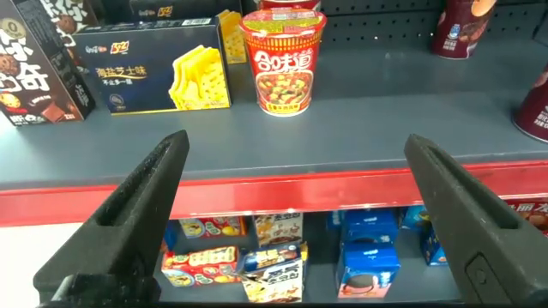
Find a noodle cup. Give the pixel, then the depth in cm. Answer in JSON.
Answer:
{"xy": [283, 56], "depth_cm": 27.5}

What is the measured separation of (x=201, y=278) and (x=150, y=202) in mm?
510

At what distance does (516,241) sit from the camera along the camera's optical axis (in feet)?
0.237

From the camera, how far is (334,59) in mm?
443

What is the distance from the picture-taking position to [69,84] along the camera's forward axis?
314mm

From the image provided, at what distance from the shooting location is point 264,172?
27.2 cm

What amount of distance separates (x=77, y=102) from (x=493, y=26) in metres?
0.633

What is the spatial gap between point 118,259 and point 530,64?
0.572 m

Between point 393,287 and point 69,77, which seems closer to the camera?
point 69,77

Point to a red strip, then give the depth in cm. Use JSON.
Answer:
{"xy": [283, 187], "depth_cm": 27.0}

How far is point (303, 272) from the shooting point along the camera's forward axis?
18.90 inches

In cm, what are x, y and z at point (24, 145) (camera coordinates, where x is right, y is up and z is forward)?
(-27.5, 0.9, 30.7)

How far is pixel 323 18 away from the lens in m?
0.288

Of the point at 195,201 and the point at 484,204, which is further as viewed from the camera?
the point at 195,201

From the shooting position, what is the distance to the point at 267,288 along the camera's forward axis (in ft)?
1.588

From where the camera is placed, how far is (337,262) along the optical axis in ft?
1.946

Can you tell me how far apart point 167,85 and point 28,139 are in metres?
0.168

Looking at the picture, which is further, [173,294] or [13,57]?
[173,294]

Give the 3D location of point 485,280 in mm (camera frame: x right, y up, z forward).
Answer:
(58, -35, 75)
